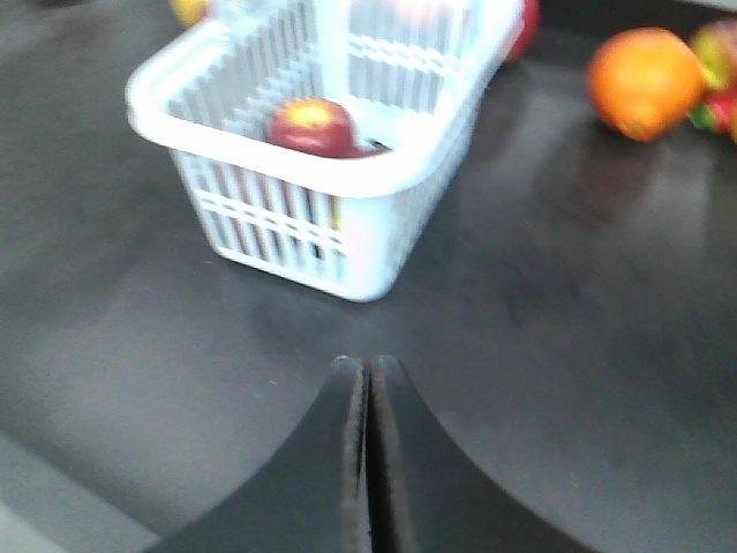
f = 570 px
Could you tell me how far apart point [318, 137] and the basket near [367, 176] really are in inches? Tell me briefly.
Approximately 7in.
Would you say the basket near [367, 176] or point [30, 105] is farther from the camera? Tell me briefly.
Point [30, 105] is the farther one.
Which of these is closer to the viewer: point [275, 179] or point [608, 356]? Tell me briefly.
Going with point [275, 179].
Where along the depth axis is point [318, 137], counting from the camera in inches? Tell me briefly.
Roughly 18in from the viewpoint.
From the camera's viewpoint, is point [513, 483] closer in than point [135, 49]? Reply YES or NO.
YES
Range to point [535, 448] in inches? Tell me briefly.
The camera is 14in from point [535, 448].
